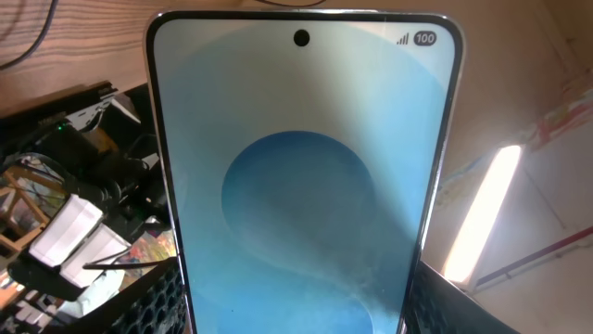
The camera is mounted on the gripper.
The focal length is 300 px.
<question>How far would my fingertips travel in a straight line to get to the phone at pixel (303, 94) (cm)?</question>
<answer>5.7</answer>
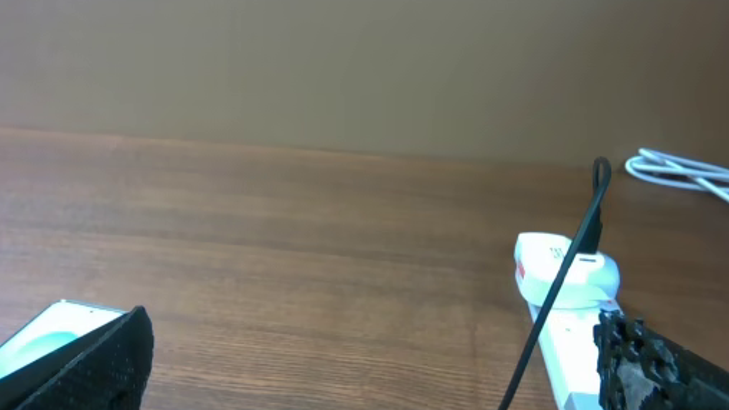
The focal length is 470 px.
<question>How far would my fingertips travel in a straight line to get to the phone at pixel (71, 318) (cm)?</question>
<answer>33.3</answer>
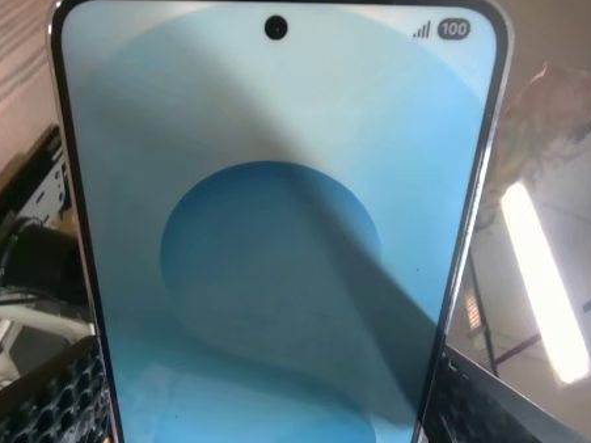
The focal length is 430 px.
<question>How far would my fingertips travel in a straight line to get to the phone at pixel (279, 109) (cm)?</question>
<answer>5.7</answer>
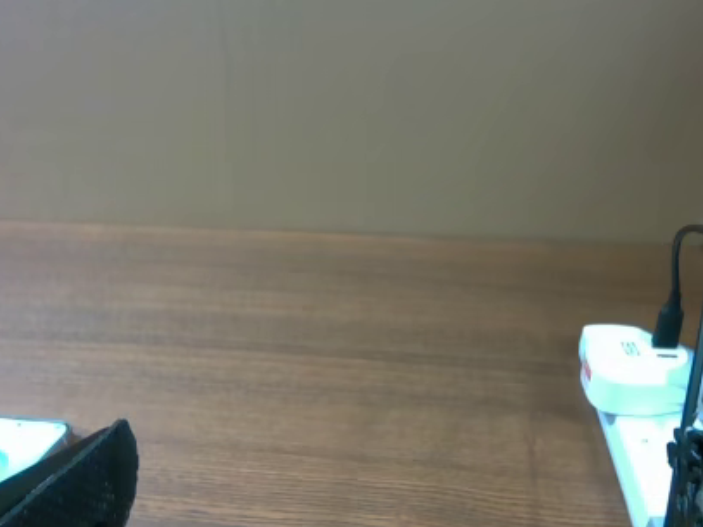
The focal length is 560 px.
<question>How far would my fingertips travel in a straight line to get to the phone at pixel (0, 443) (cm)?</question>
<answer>35.4</answer>
